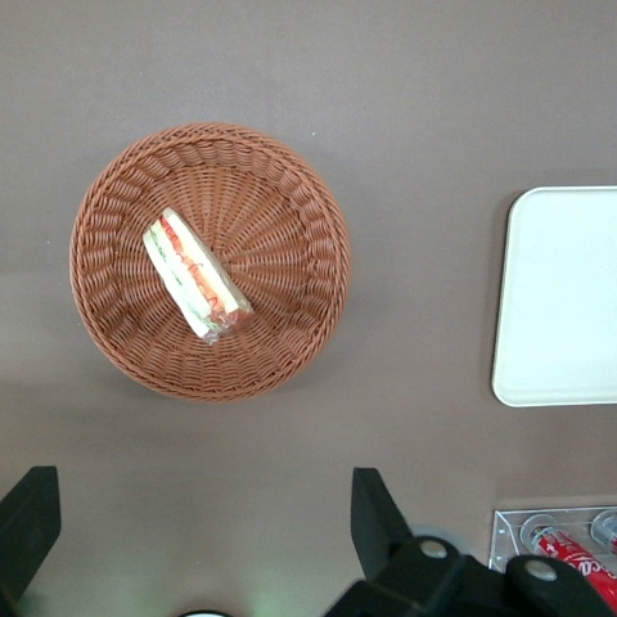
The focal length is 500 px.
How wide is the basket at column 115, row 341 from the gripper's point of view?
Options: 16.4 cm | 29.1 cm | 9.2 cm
29.1 cm
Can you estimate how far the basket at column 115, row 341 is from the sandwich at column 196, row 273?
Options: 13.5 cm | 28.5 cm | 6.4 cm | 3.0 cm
13.5 cm
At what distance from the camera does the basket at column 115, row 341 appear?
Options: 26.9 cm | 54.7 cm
54.7 cm
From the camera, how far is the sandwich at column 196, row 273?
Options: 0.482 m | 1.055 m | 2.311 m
0.482 m
